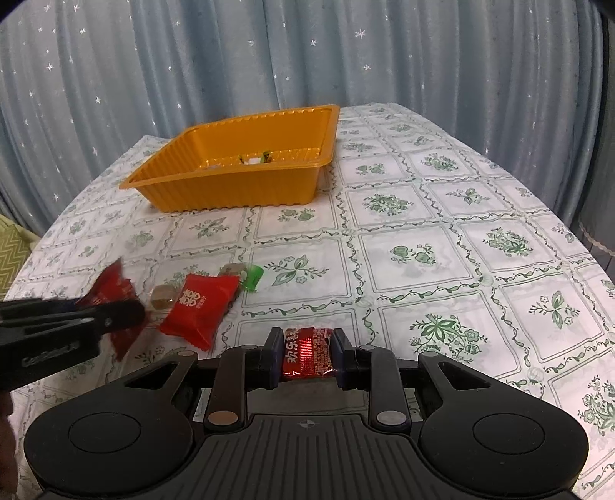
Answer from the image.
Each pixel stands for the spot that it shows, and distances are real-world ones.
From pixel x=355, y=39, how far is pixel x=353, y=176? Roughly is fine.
approximately 55 cm
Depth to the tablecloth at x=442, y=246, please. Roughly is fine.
approximately 23 cm
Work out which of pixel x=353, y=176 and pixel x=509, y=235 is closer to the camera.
pixel x=509, y=235
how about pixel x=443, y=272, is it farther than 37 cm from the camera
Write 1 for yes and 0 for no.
0
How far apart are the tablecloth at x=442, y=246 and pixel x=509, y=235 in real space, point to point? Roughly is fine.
approximately 8 cm
